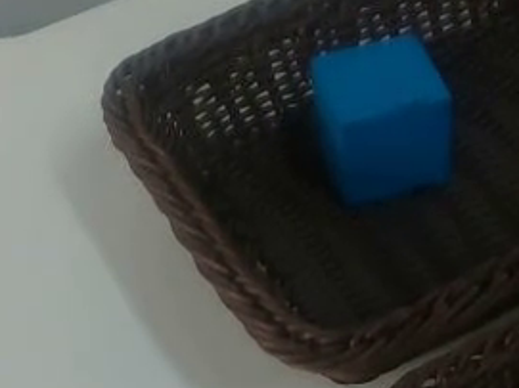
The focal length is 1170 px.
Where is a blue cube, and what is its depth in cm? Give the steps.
Pixel: (383, 100)
Edge pixels: (370, 45), (401, 193)
Apparent span = sqrt((401 - 370)^2 + (193 - 45)^2) = 151 px
Actual span ≈ 6.7 cm
Distance from the camera = focal length * actual span / apparent span = 1170 * 6.7 / 151 = 51.9 cm
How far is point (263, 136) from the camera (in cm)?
56.6
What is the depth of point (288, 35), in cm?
54.6
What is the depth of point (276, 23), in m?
0.540
